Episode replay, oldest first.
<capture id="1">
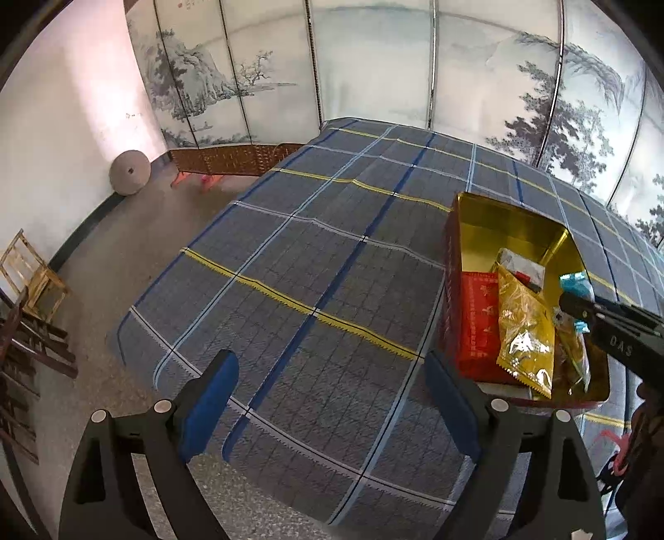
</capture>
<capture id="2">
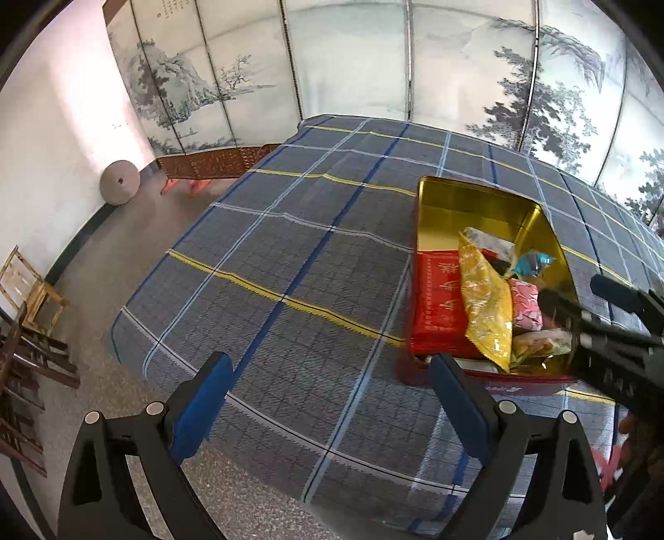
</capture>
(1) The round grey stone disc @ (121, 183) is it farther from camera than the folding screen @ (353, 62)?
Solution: yes
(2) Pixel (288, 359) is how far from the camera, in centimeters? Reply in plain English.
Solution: Judging by eye, pixel (288, 359) is 21.2 centimetres from the camera.
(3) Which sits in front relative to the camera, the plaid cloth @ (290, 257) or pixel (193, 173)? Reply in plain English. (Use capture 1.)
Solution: From the camera's viewpoint, the closer of the plaid cloth @ (290, 257) and pixel (193, 173) is the plaid cloth @ (290, 257).
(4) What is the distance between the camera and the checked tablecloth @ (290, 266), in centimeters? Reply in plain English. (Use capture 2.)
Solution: The checked tablecloth @ (290, 266) lies at roughly 27.6 centimetres from the camera.
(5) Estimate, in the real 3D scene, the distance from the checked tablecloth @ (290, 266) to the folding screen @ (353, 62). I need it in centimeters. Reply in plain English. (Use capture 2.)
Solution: As the crow flies, the checked tablecloth @ (290, 266) to the folding screen @ (353, 62) is 100.0 centimetres.
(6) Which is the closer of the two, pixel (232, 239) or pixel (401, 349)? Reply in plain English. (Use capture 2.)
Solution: In the depth comparison of pixel (232, 239) and pixel (401, 349), the closer one is pixel (401, 349).
